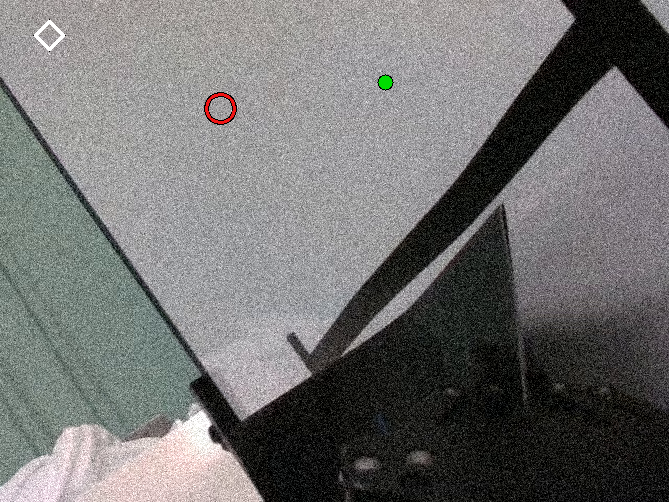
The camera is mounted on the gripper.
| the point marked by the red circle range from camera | 372 millimetres |
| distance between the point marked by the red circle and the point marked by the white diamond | 234 millimetres |
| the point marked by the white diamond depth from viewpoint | 512 millimetres |
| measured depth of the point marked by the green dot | 263 millimetres |
